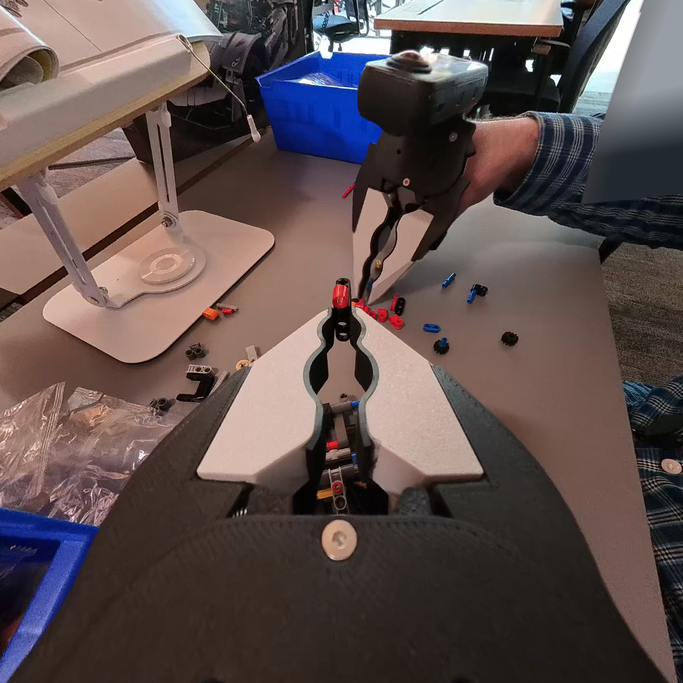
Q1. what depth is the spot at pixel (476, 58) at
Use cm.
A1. about 171.4 centimetres

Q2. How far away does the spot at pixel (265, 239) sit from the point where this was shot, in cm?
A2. about 36.9 centimetres

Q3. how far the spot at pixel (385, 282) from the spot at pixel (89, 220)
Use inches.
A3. about 17.5 inches

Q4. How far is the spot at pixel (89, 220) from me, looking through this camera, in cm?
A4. about 41.2 centimetres

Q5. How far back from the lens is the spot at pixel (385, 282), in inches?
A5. about 10.9 inches

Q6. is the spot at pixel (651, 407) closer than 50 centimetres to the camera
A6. yes

